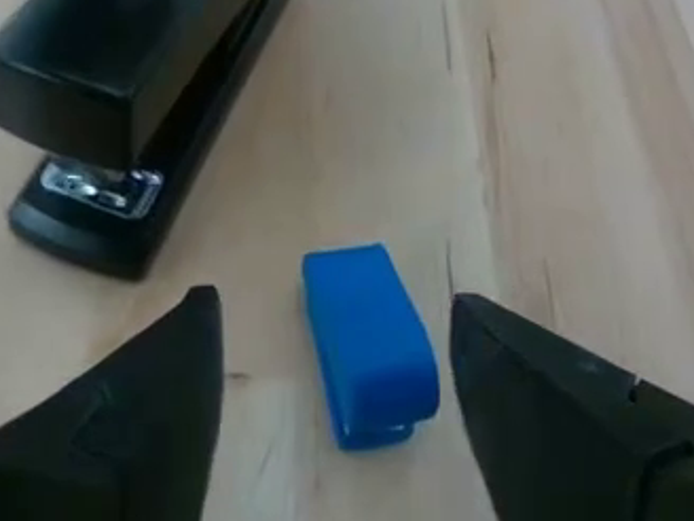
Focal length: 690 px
* **claw tip to the small blue block-shaped mini stapler distance:** 2 centimeters
